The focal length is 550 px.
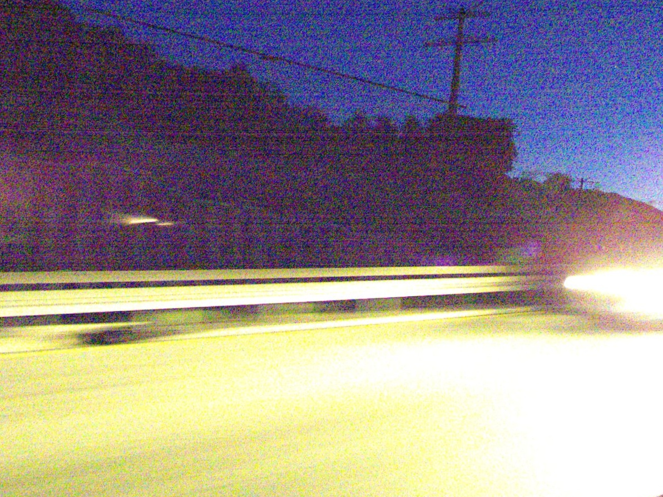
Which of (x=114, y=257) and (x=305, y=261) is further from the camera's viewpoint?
(x=305, y=261)

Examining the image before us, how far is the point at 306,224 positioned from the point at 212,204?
11369 mm

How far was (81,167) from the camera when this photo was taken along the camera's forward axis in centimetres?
4827

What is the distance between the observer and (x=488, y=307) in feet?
38.1

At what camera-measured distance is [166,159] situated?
70.5m

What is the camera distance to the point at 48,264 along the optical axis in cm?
4601

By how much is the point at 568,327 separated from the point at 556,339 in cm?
155

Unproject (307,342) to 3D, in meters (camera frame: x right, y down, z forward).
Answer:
(-0.34, 1.30, 7.94)

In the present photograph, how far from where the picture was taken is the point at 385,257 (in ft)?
222

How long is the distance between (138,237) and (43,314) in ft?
150

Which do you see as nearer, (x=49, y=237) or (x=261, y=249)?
(x=49, y=237)

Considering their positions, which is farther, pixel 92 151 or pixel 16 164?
pixel 92 151

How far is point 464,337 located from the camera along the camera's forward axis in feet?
27.6

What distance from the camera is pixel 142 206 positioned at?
51.0 metres

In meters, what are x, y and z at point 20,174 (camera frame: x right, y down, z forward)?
(-26.09, -5.98, 45.41)

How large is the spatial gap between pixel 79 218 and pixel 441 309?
44.2 meters

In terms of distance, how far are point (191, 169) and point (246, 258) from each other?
69.9 feet

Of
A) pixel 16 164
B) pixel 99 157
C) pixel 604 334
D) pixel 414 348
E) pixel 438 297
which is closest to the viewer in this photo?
pixel 414 348

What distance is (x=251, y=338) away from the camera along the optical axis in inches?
317

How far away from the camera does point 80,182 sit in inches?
1903

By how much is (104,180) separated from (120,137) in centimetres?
1668

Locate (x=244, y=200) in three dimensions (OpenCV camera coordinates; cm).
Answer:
(-930, -490, 5815)

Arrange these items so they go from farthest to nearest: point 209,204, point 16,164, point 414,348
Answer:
1. point 209,204
2. point 16,164
3. point 414,348
